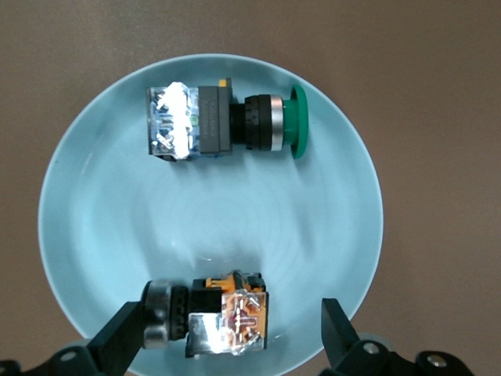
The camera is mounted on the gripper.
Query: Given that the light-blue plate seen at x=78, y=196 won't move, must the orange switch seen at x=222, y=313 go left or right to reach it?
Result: left
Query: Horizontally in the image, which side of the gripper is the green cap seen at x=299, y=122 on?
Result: right
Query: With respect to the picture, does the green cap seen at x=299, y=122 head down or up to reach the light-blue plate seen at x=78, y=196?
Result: down
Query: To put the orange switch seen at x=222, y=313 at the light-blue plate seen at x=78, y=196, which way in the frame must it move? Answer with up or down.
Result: up
